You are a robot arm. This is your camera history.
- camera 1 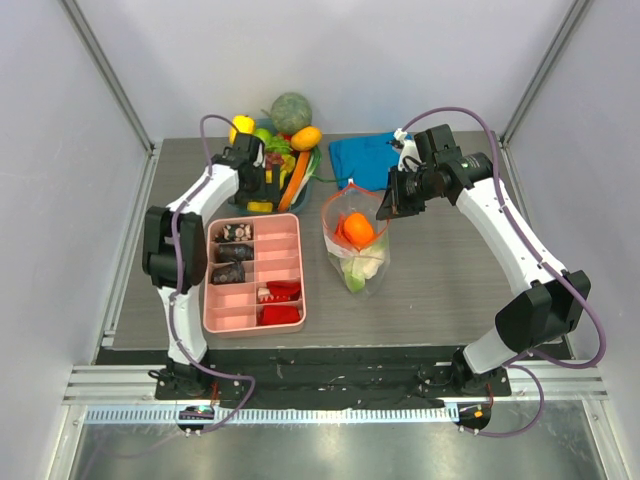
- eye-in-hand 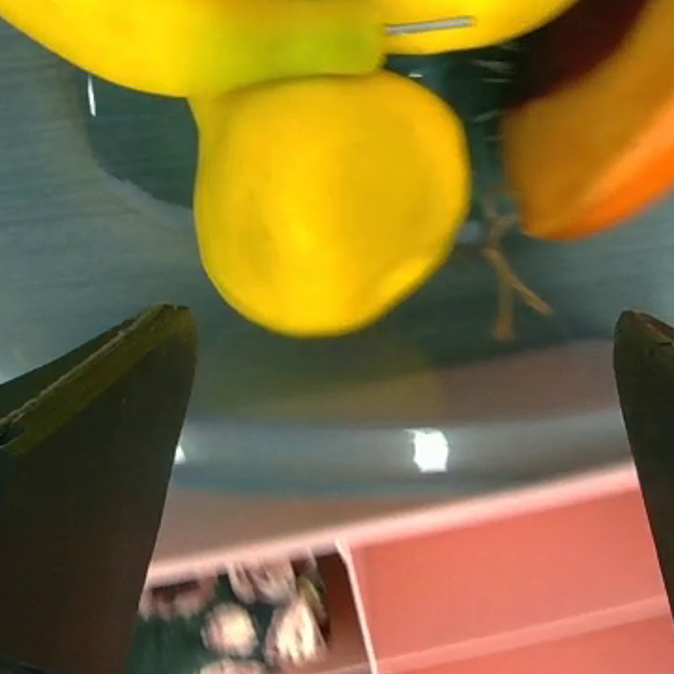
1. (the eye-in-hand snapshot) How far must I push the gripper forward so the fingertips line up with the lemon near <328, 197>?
29 millimeters
